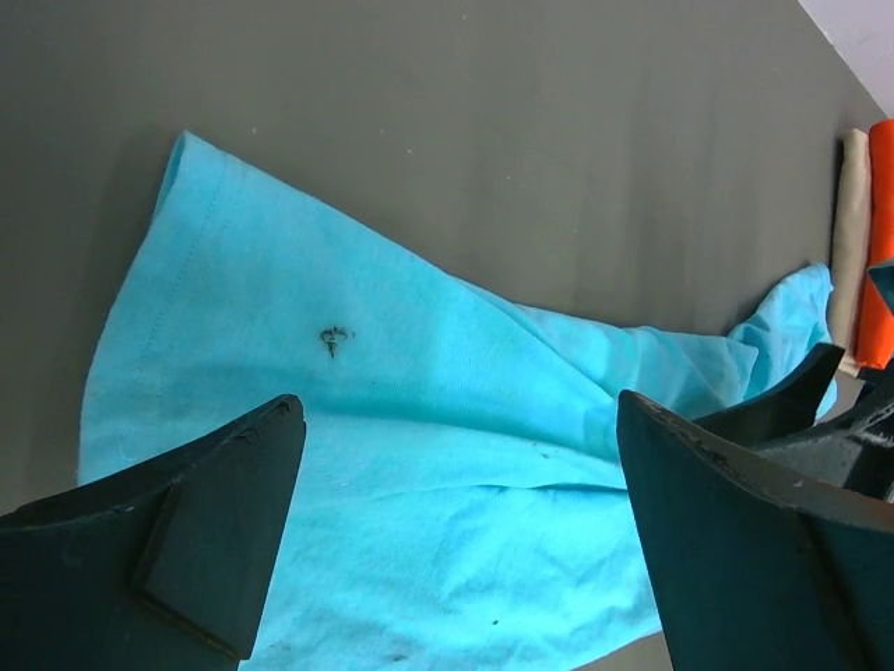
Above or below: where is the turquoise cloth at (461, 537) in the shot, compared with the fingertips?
Below.

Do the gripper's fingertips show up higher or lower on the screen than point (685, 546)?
Higher.

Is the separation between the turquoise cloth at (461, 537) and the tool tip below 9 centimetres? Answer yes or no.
No.

